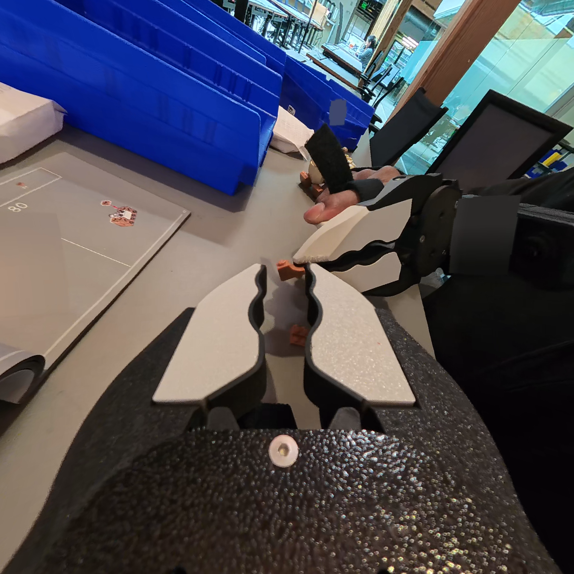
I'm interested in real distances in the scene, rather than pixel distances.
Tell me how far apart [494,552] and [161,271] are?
223mm

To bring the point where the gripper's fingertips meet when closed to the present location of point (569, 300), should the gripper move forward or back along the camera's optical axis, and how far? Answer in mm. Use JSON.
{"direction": "forward", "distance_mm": 68}

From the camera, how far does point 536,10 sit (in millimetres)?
3183

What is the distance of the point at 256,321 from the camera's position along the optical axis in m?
0.103

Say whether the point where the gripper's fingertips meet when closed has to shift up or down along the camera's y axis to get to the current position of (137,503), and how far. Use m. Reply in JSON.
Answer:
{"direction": "down", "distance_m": 0.048}

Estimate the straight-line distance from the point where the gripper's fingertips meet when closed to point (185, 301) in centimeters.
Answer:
10.1

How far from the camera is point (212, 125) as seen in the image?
0.241 m

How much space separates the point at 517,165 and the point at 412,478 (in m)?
0.954

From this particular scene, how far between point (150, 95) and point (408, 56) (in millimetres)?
6168

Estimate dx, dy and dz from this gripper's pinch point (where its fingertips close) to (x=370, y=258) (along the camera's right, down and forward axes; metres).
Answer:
(0.062, -0.010, 0.034)

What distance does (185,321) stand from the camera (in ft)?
0.285

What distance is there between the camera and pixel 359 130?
30.82 inches

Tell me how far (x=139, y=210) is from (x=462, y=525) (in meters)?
0.278

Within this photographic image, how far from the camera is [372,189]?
170mm

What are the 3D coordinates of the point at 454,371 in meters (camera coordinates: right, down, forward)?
(0.185, 0.093, 0.266)

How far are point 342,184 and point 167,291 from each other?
163mm

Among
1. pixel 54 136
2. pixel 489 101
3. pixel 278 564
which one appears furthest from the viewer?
pixel 489 101

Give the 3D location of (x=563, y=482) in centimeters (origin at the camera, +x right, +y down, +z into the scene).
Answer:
(19.7, 14.0, 17.2)

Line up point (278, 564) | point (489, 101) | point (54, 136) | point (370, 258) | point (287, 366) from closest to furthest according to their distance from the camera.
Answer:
point (278, 564), point (370, 258), point (287, 366), point (54, 136), point (489, 101)

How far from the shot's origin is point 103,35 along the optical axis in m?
0.195

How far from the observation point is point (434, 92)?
130.9 cm

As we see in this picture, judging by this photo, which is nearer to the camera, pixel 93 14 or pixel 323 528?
pixel 323 528

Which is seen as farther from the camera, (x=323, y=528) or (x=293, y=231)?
(x=293, y=231)

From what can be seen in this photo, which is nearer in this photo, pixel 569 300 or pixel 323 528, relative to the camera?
pixel 323 528

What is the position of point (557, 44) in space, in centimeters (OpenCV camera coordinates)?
(336.1, -300.9, 299.0)

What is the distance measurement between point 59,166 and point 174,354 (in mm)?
262

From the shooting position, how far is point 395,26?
4.028 metres
